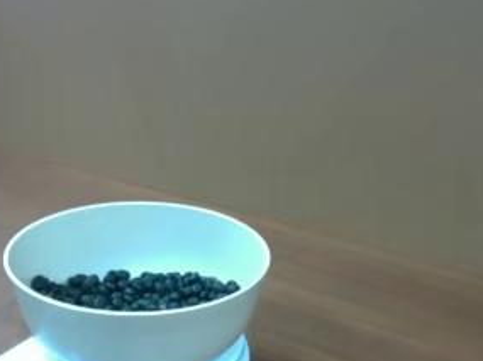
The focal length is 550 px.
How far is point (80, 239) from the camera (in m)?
0.407
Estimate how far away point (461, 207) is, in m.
0.601
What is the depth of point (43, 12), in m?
0.739
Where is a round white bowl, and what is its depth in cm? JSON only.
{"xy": [138, 236], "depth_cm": 43.4}
